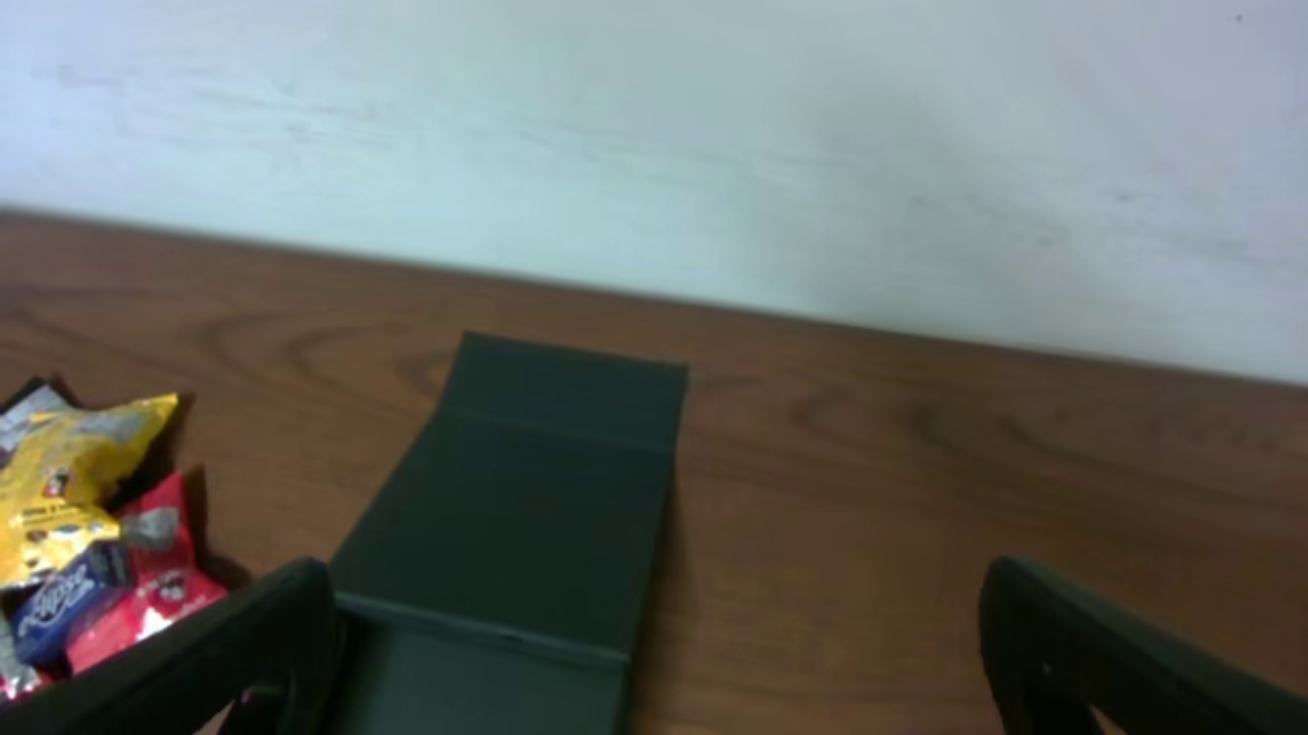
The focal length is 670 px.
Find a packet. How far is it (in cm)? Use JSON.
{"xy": [84, 448], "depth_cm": 47.9}
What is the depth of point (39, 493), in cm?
44.8
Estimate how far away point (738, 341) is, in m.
0.58
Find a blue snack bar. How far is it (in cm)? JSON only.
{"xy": [88, 584], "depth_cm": 42.9}
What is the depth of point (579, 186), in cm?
53.5
